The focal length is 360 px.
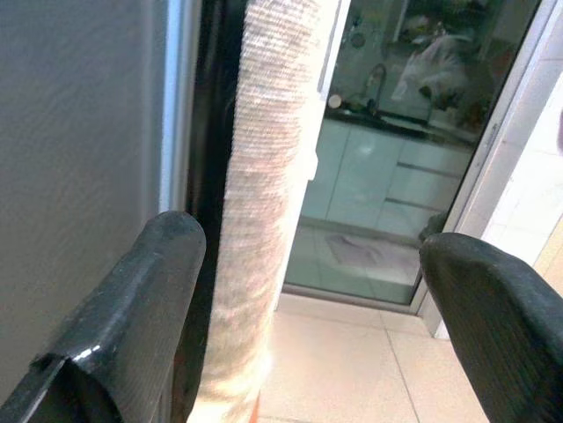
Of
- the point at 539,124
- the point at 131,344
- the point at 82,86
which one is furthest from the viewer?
the point at 539,124

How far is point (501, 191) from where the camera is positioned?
1.010 metres

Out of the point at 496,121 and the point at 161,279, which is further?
the point at 496,121

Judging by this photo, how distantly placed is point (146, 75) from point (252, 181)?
4.3 centimetres

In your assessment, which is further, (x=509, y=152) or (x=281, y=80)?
(x=509, y=152)

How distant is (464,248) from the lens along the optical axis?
0.083 m

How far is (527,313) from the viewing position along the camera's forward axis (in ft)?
0.202

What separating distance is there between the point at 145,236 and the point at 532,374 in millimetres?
80

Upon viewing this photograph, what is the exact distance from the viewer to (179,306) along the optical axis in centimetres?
8.2

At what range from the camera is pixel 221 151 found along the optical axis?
0.103 meters

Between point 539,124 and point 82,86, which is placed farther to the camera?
point 539,124

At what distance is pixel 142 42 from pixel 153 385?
0.086 m

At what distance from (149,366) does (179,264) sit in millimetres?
22

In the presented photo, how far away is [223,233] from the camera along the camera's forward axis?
0.115 meters

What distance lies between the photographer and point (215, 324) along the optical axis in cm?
13.2

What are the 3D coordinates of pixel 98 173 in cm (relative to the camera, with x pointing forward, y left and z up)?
(11.3, 5.8, 1.3)

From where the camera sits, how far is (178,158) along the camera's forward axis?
4.21 inches

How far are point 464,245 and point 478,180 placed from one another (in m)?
1.146

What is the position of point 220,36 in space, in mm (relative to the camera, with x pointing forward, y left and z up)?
(92, 16, 45)

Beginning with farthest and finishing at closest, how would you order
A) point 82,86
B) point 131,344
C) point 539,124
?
point 539,124 → point 82,86 → point 131,344

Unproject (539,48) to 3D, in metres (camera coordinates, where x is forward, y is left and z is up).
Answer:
(0.933, -0.658, 0.429)

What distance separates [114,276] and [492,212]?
115.9cm
